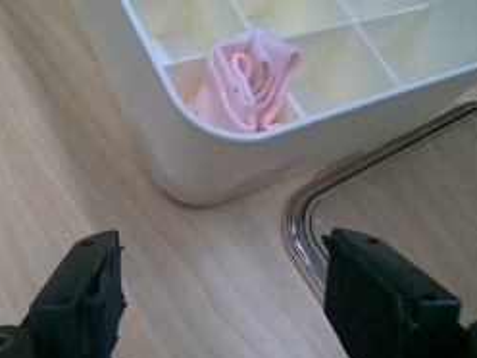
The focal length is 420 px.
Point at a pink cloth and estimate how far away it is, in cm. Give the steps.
Location: (251, 66)
Opposite edges: (206, 64), (282, 96)
Size in the image = sqrt((282 - 206)^2 + (96 - 64)^2) = 82 px
True size: about 3.9 cm
Distance = focal length * true size / size in the image = 420 * 3.9 / 82 = 20.0 cm
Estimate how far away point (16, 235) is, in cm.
19.6
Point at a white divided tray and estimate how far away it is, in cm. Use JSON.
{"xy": [395, 52], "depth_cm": 27.3}
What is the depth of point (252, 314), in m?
0.206
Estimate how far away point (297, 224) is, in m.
0.227
